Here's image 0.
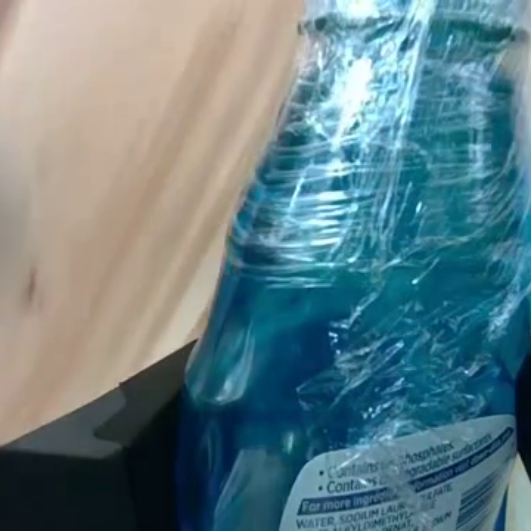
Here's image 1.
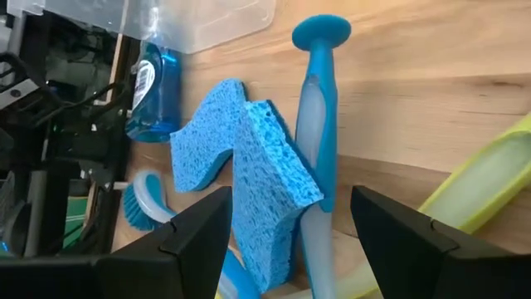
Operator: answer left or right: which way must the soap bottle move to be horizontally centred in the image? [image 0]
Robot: left
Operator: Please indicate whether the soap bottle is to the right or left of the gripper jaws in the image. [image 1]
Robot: left
